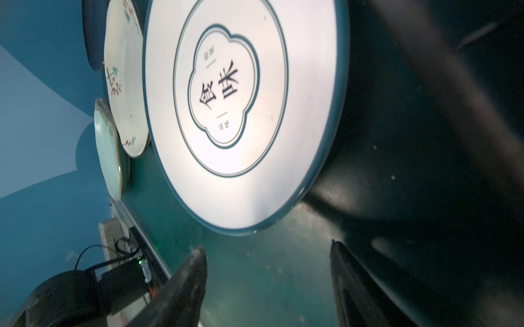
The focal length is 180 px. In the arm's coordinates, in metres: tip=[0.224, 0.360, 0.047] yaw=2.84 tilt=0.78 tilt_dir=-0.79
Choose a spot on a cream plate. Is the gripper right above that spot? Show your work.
Cream plate: pixel (124, 39)
Spot straight below the gripper: (297, 226)
Gap right in the picture ≈ -0.277 m
Gap up in the picture ≈ 0.174 m
Picture right, in the arm's axes = (cos(yaw), sin(yaw)) = (cos(2.84), sin(2.84)) = (-0.955, 0.297)
Picture up, in the arm's axes = (-sin(yaw), cos(yaw)) = (-0.297, -0.955)
Move = gap right * picture right + gap up * picture up = -0.277 * (-0.955, 0.297) + 0.174 * (-0.297, -0.955) = (0.213, -0.248) m
Goal = tip + move = (0.224, 0.360) + (0.213, -0.248) = (0.437, 0.112) m
Length of the move = sqrt(0.213^2 + (-0.248)^2) = 0.327 m
Lined up (within 0.02 m)? 0.327 >= 0.02, so no
